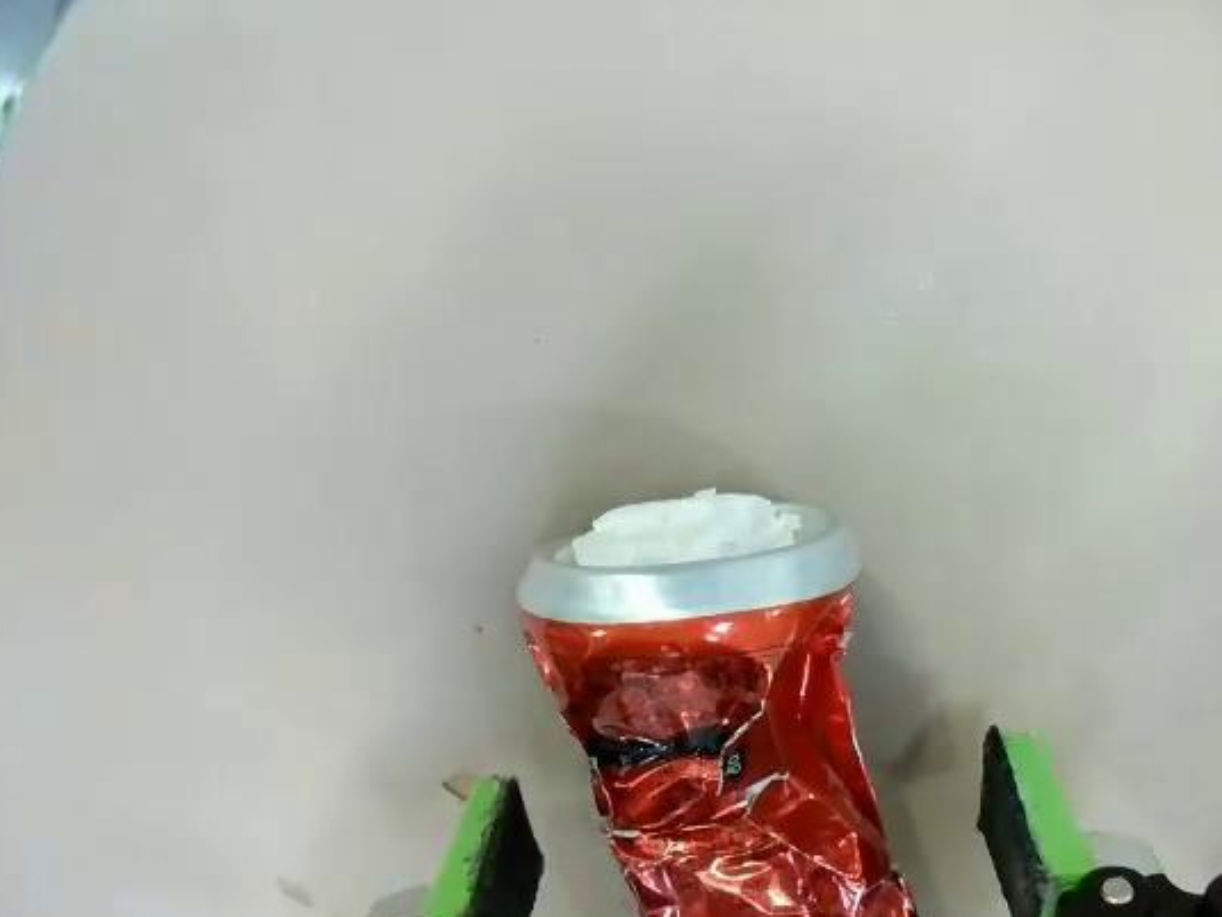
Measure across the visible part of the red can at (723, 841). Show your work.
Real size: about 4.2 cm
Edge pixels: (619, 866), (877, 806)
Apparent size = sqrt((877 - 619)^2 + (866 - 806)^2) = 265 px
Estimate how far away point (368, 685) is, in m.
0.153
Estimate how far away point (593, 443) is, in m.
0.141
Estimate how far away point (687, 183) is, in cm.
12.9
